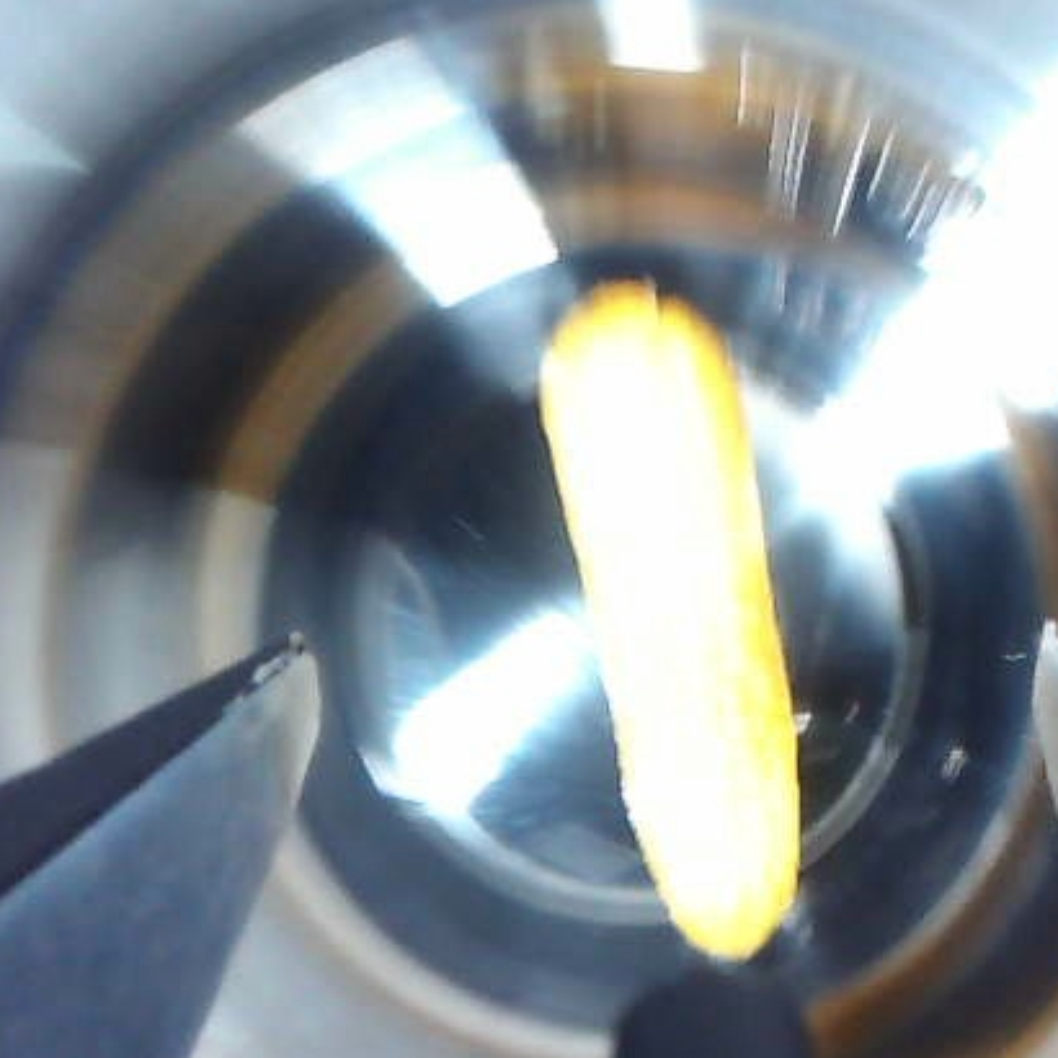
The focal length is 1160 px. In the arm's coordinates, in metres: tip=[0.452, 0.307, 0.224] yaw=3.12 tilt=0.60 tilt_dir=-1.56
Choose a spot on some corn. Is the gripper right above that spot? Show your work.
Corn: at (669, 618)
Where the gripper would land: (703, 687)
Gap right in the picture ≈ -0.007 m
Gap up in the picture ≈ 0.013 m
Picture right, in the arm's axes = (cos(yaw), sin(yaw)) = (cos(3.12), sin(3.12)) = (-1.000, 0.022)
Picture up, in the arm's axes = (-sin(yaw), cos(yaw)) = (-0.022, -1.000)
Move = gap right × picture right + gap up × picture up = -0.007 × (-1.000, 0.022) + 0.013 × (-0.022, -1.000) = (0.007, -0.013) m
Target = tip + move = (0.452, 0.307) + (0.007, -0.013) = (0.459, 0.294) m
Length of the move = √(0.007² + (-0.013)²) = 0.015 m
Lined up (within 0.02 m)? 0.015 < 0.02, so yes
